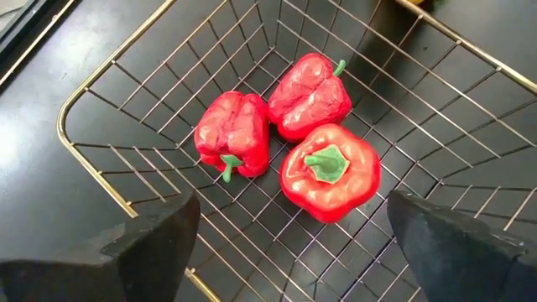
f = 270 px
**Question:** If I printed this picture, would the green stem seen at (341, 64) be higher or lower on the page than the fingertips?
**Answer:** In the picture, the green stem seen at (341, 64) appears higher than the fingertips.

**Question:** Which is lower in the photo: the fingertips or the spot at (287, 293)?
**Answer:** In the photo, the spot at (287, 293) appears lower than the fingertips.

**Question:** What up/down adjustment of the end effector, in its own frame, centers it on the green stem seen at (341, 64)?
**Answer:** The up/down move of the end effector in its own frame that lines it up with the green stem seen at (341, 64) is 48mm up.

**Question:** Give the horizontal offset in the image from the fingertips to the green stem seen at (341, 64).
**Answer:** 55mm right to line up with the green stem seen at (341, 64).

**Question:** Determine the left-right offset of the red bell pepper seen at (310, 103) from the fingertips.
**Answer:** That's 24mm right.

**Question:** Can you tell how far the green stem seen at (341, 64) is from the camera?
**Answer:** I'd say 252mm.

